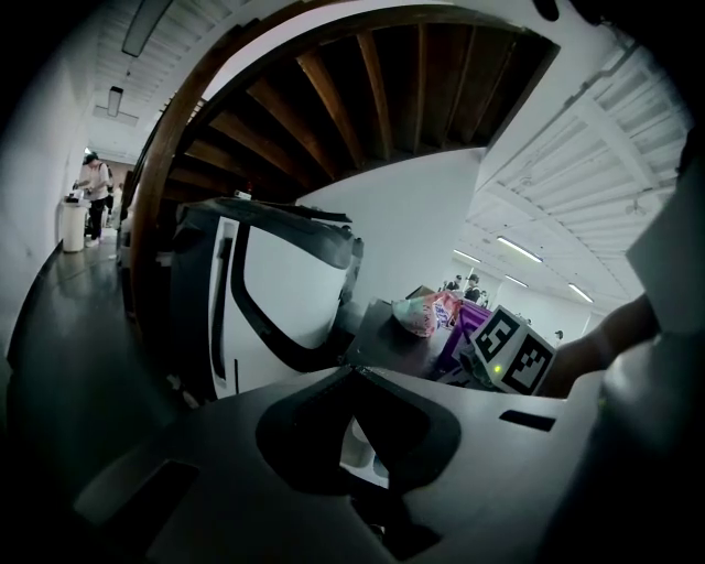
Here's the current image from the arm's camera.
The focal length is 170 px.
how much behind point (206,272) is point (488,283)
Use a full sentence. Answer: The camera's distance to point (488,283) is greater than its distance to point (206,272) by 3.52 m.
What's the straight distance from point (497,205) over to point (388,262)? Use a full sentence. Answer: From point (497,205) to point (388,262) it is 2.32 m.
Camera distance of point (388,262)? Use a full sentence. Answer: As far as I can tell, point (388,262) is 1.61 m from the camera.
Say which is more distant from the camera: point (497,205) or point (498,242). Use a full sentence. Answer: Between point (497,205) and point (498,242), the more distant from the lens is point (498,242).
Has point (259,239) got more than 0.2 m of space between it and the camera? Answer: Yes
